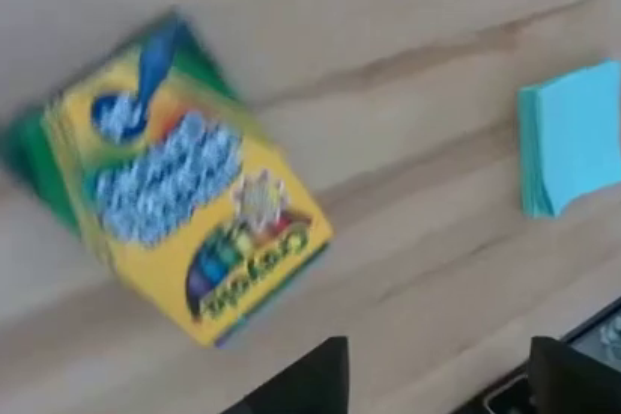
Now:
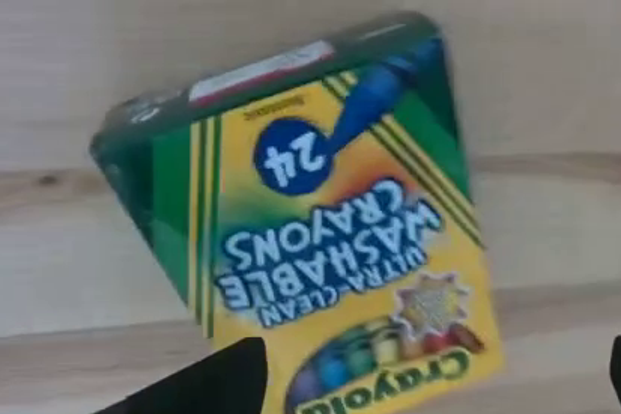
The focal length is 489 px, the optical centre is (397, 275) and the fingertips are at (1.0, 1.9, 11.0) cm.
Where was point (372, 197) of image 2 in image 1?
[184, 129]
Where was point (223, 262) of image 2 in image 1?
[99, 206]
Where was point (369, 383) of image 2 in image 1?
[242, 271]
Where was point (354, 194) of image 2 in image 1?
[171, 130]
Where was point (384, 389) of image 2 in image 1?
[255, 273]
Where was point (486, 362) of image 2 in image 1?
[318, 231]
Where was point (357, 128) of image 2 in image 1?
[153, 85]
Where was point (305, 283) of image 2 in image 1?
[163, 208]
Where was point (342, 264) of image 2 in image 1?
[182, 187]
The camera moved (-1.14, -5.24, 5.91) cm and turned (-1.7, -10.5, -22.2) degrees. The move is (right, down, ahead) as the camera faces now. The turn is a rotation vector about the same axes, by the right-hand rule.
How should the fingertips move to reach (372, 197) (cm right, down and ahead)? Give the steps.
Same point in image 1: (184, 129)
Lens distortion: small
With the camera's turn undone = (184, 129) rotated by (1.7, 10.5, 22.2) degrees = (349, 70)
Parallax in y = 70 - 197 = -127 px
Pixels from centre = 70 - 275 = -205 px
Depth = (focal length * move down - pixels from centre * move ahead) / parallax = (489 * (-5.24) - (-205) * 5.91) / (-127) = (-2562.36 - (-1211.55)) / (-127) = -1350.81 / (-127) = 10.6 cm
Right of the camera = (x - centre x) * depth / focal length = (372 - 397) * 10.6 / 489 = -0.5 cm
Down from the camera = (y - centre y) * depth / focal length = (197 - 275) * 10.6 / 489 = -1.7 cm
Offset = (right, down, depth) - fingertips = (-0.5, -1.7, 10.6) - (1.0, 1.9, 11.0) = (-1.5, -3.6, -0.4) cm
Would the fingertips close on that exact spot? no
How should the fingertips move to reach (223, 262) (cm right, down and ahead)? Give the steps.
Same point in image 1: (99, 206)
Lens distortion: small
With the camera's turn undone = (99, 206) rotated by (1.7, 10.5, 22.2) degrees = (253, 114)
Parallax in y = 114 - 262 = -148 px
Pixels from centre = 114 - 275 = -161 px
Depth = (focal length * move down - pixels from centre * move ahead) / parallax = (489 * (-5.24) - (-161) * 5.91) / (-148) = (-2562.36 - (-951.51)) / (-148) = -1610.85 / (-148) = 10.9 cm
Right of the camera = (x - centre x) * depth / focal length = (223 - 397) * 10.9 / 489 = -3.9 cm
Down from the camera = (y - centre y) * depth / focal length = (262 - 275) * 10.9 / 489 = -0.3 cm
Offset = (right, down, depth) - fingertips = (-3.9, -0.3, 10.9) - (1.0, 1.9, 11.0) = (-4.9, -2.2, -0.1) cm
Would the fingertips close on that exact spot? no
